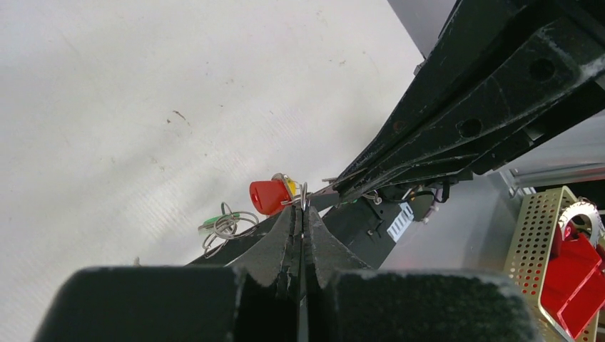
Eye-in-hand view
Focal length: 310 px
How much distance separates the camera from the surface at x=229, y=18, in meters? Reply in plain English.
0.444 metres, roughly.
More than 1 metre between the camera and the surface at x=539, y=232?
no
Camera distance of the surface at x=165, y=158, in meters? Reply in plain English.
Approximately 0.370 metres.
Depth of the surface at x=49, y=155 from the viewer, in meters? Reply in plain English.
Looks like 0.317 metres.
Compute the depth of the surface at x=283, y=224 in camera coordinates. Answer in meters. Reply in plain English.
0.113 metres from the camera.
Say which is more distant from the camera: the surface at x=576, y=33 or the surface at x=364, y=38. Reply in plain English.
The surface at x=364, y=38 lies farther out.
